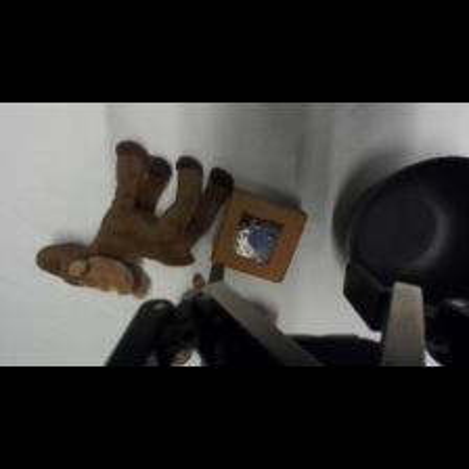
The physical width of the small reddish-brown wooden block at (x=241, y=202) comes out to 9cm.
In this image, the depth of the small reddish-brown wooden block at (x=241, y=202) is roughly 28cm.
